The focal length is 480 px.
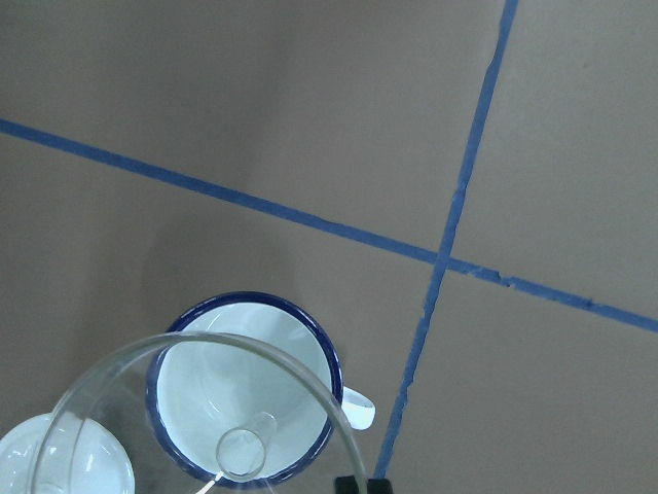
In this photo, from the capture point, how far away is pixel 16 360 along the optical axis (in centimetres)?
35.9

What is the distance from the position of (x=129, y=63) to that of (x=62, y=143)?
0.081 metres

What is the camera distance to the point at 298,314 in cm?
28.2

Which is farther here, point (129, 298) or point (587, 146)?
point (587, 146)

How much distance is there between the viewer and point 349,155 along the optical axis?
0.380 meters

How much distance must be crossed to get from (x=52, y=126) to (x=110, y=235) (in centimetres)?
9.5

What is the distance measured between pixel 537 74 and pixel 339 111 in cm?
16.5

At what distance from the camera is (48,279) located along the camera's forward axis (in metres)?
0.363

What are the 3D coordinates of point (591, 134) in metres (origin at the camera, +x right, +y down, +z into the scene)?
(0.215, -0.094, 0.391)

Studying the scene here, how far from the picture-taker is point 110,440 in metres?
0.347

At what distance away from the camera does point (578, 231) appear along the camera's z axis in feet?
1.270

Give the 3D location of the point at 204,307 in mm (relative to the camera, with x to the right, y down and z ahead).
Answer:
(-71, 33, 272)

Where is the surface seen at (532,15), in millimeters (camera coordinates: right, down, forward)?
(167, -191, 391)

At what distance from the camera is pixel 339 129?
1.246ft

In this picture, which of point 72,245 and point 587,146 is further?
point 587,146

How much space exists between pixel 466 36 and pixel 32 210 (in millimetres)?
368

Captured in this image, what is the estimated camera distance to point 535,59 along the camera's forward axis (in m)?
0.390

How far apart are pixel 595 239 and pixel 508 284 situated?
82mm

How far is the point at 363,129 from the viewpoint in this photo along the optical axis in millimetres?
381

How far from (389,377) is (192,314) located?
175 mm
